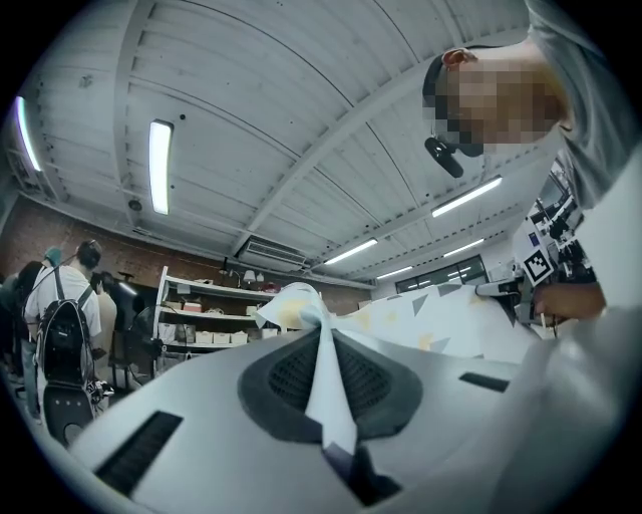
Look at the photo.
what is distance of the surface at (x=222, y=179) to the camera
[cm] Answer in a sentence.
The z-distance from the camera to the surface at (x=222, y=179) is 152.7 cm.
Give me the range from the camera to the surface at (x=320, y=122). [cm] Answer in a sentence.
In this image, the depth of the surface at (x=320, y=122) is roughly 113.5 cm.
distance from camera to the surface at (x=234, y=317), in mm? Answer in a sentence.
The z-distance from the camera to the surface at (x=234, y=317) is 2011 mm.
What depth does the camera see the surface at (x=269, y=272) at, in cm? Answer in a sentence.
From the viewpoint of this photo, the surface at (x=269, y=272) is 344.1 cm away.
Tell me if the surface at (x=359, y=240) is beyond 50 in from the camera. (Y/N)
Y
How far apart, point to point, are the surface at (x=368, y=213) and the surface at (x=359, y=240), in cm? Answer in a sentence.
The Euclidean distance from the surface at (x=368, y=213) to the surface at (x=359, y=240) measures 78.4 cm.
